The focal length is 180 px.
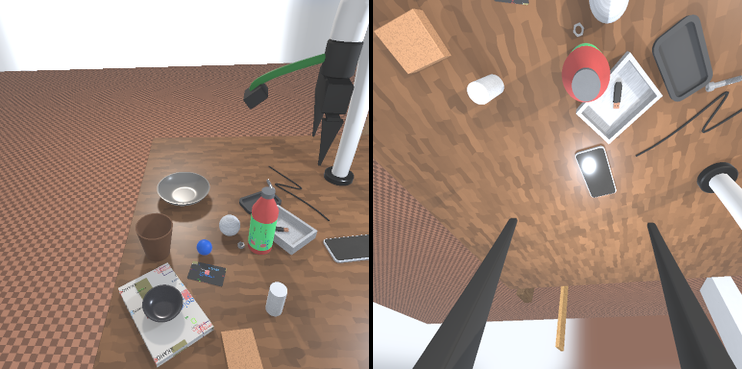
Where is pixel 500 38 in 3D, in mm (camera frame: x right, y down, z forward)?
(-91, -248, 326)

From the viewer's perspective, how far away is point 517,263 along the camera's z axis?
836 mm

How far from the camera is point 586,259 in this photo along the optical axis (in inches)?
29.86

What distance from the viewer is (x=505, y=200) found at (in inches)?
22.99

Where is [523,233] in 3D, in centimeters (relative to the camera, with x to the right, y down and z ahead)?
(-11.4, 17.8, 68.3)

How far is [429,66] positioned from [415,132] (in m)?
0.16

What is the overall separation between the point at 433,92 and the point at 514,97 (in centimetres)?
16.2

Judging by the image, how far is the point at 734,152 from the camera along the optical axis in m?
0.38

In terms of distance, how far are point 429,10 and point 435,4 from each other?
0.01 m

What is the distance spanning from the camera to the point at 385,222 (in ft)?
7.08

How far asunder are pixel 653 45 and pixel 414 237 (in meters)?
2.77

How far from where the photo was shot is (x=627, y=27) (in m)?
0.28

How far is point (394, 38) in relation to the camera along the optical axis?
0.33 metres

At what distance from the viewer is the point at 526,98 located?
382mm

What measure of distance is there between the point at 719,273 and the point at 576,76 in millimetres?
1043

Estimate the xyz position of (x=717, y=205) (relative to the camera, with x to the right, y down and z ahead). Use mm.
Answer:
(491, 65, 489)

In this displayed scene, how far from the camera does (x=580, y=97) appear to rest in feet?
0.64

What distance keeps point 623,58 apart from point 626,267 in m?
0.78
